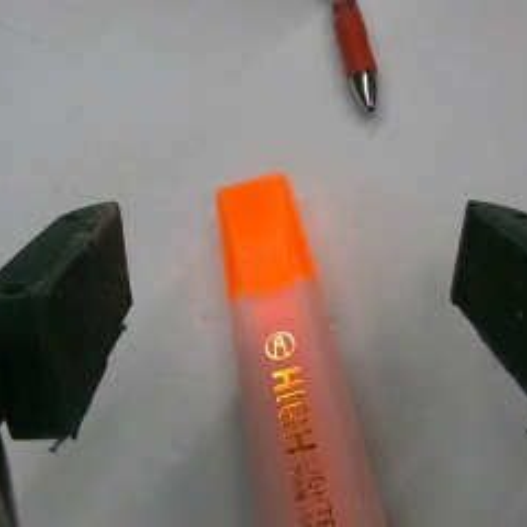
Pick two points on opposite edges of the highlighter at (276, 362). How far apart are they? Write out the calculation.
True size ≈ 2.3 cm
Edges: (238, 373), (334, 348)
Size in pixels = √((334 − 238)² + (373 − 348)²) = 99 px
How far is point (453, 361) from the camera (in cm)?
11.4
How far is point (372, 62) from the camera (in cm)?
16.9
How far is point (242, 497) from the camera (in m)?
0.11
